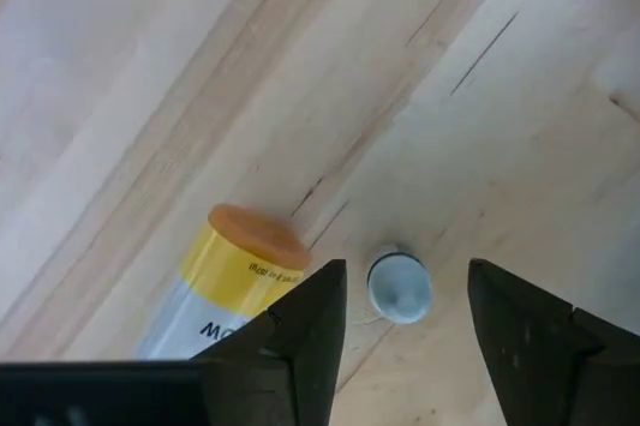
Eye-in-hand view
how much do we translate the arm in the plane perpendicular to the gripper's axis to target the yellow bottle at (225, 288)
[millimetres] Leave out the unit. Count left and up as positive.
[53, -1]
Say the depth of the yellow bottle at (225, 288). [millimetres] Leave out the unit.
108
